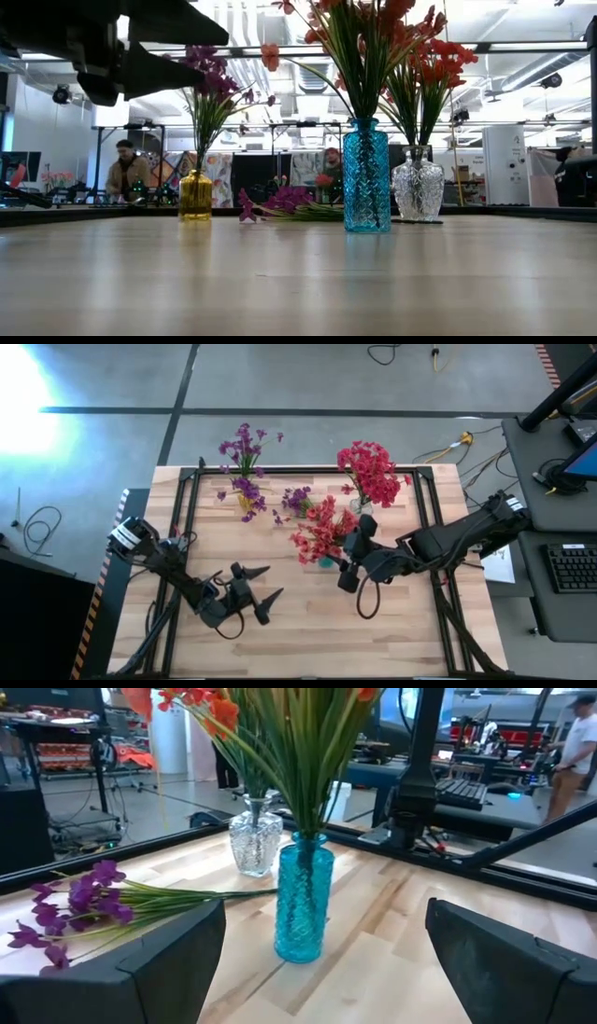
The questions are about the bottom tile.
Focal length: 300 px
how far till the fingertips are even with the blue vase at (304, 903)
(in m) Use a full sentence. In the gripper's forward direction, the gap from the tips to the blue vase at (304, 903) measures 0.169m.
